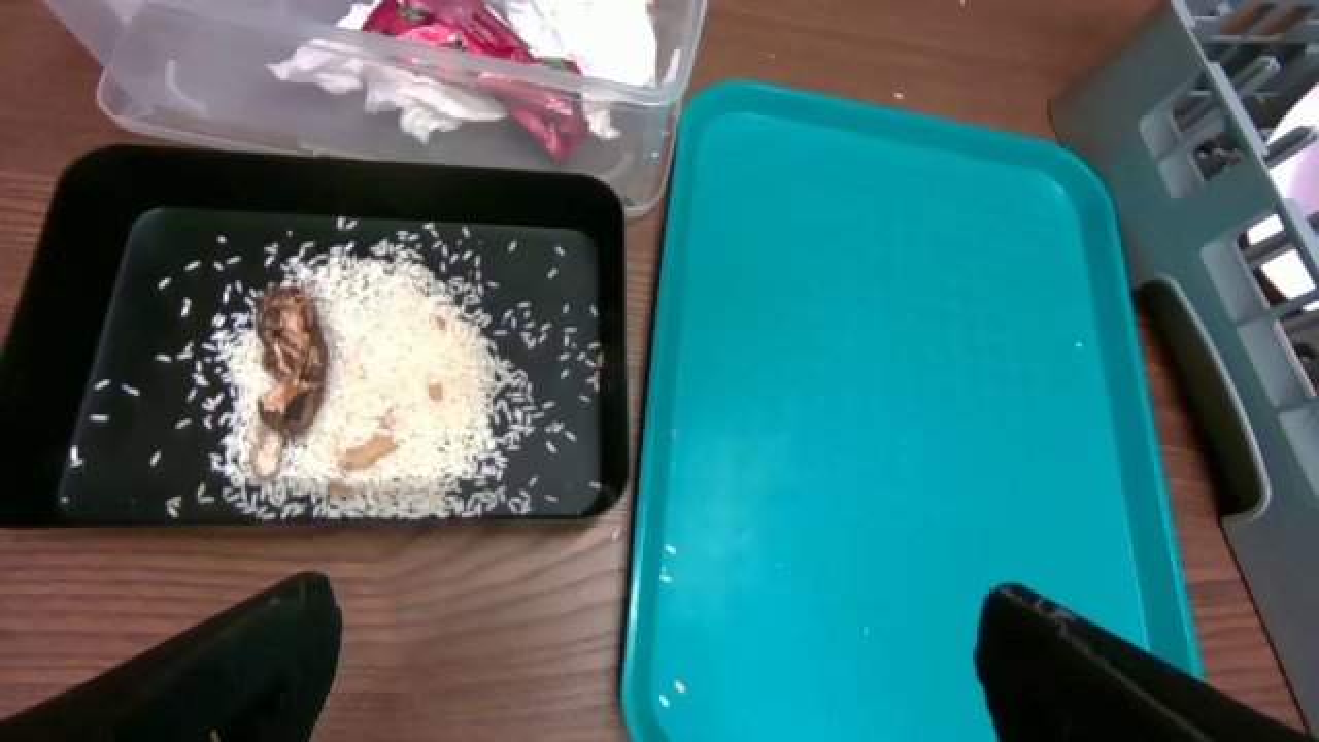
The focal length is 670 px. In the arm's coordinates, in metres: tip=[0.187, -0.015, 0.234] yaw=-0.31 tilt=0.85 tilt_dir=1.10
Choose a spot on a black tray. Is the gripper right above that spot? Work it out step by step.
Black tray: pixel (149, 203)
Spot straight below the gripper: (565, 628)
Offset right in the image ~ -0.233 m
Offset up in the image ~ 0.206 m
Image right, in the arm's axes = (cos(yaw), sin(yaw)) = (cos(-0.31), sin(-0.31)) = (0.952, -0.305)
Image up, in the arm's axes = (-sin(yaw), cos(yaw)) = (0.305, 0.952)
Move = offset right * image right + offset up * image up = -0.233 * (0.952, -0.305) + 0.206 * (0.305, 0.952) = (-0.159, 0.267) m
New position = tip + move = (0.187, -0.015) + (-0.159, 0.267) = (0.028, 0.252) m
Distance to move = sqrt((-0.159)**2 + 0.267**2) = 0.311 m
Lined up (within 0.02 m)? 0.311 >= 0.02, so no
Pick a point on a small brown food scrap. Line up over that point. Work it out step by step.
Small brown food scrap: pixel (359, 460)
Spot straight below the gripper: (565, 628)
Offset right in the image ~ -0.105 m
Offset up in the image ~ 0.075 m
Image right, in the arm's axes = (cos(yaw), sin(yaw)) = (cos(-0.31), sin(-0.31)) = (0.952, -0.305)
Image up, in the arm's axes = (-sin(yaw), cos(yaw)) = (0.305, 0.952)
Move = offset right * image right + offset up * image up = -0.105 * (0.952, -0.305) + 0.075 * (0.305, 0.952) = (-0.077, 0.103) m
New position = tip + move = (0.187, -0.015) + (-0.077, 0.103) = (0.110, 0.088) m
Distance to move = sqrt((-0.077)**2 + 0.103**2) = 0.129 m
Lined up to begin with (within 0.02 m)? 0.129 >= 0.02, so no
